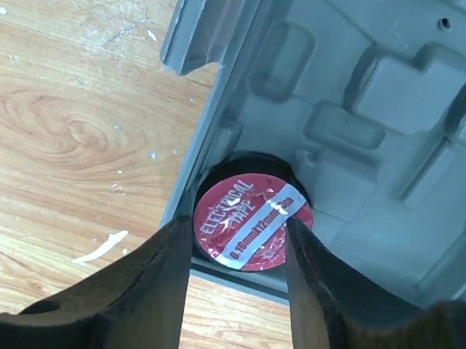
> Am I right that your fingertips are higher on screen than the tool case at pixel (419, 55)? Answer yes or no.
No.
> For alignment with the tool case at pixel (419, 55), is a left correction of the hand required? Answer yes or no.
No.
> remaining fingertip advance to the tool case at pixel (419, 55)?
1.1 in.
